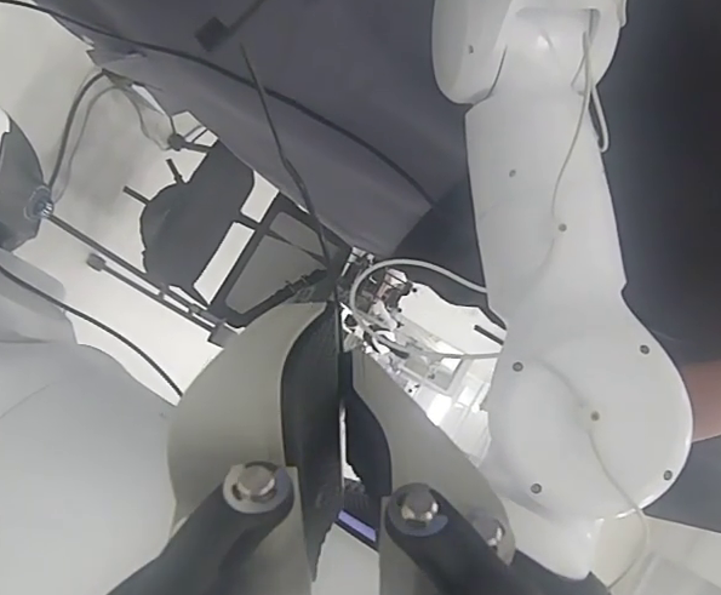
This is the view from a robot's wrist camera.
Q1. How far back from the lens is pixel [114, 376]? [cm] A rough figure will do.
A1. Approx. 43 centimeters.

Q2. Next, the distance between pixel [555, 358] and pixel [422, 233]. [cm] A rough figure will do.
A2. Approx. 24 centimeters.

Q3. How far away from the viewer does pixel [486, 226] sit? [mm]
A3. Approx. 392 millimeters.

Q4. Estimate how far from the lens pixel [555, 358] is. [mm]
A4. Approx. 336 millimeters.

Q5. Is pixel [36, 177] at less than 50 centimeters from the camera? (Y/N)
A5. N.

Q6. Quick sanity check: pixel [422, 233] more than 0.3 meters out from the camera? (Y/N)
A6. Y.

